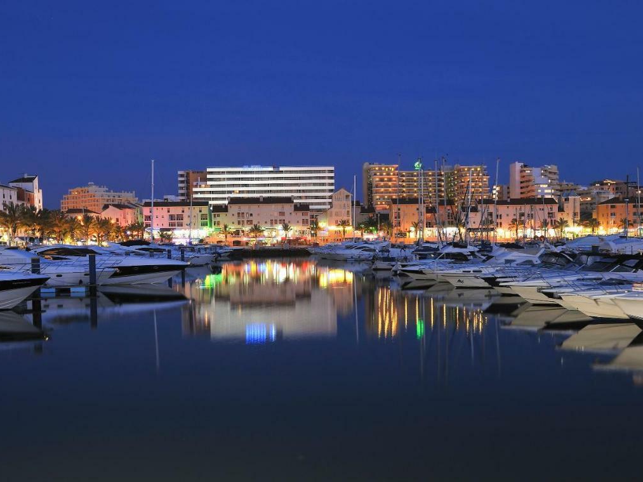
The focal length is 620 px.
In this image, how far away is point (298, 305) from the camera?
33344 mm

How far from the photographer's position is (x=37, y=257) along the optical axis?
117ft

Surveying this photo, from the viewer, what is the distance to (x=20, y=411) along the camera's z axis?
13.6m

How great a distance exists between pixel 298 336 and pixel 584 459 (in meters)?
13.7

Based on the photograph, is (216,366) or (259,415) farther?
(216,366)

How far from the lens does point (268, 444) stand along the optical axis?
11320 mm

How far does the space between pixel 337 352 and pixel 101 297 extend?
20.5 m

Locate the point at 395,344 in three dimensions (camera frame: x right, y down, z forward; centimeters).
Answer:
(256, 356, 2131)

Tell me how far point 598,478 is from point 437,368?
7818 mm

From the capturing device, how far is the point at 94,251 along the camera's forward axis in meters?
43.2

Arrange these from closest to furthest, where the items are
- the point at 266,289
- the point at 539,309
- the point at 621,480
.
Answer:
the point at 621,480, the point at 539,309, the point at 266,289

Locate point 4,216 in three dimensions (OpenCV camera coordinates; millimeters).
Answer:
(-38713, -2970, 75396)

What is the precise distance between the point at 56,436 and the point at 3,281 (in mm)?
17564

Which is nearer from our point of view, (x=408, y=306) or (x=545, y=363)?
(x=545, y=363)

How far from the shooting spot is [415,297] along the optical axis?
117 ft

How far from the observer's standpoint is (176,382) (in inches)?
633

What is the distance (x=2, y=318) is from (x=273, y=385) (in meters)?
16.9

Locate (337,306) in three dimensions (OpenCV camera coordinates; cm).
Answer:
(84, 347, 3287)

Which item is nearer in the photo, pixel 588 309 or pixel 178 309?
pixel 588 309

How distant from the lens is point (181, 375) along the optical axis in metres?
17.0

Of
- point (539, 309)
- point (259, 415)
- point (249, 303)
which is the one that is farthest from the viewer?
point (249, 303)

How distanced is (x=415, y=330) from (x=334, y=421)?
465 inches

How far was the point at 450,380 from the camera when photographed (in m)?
16.0
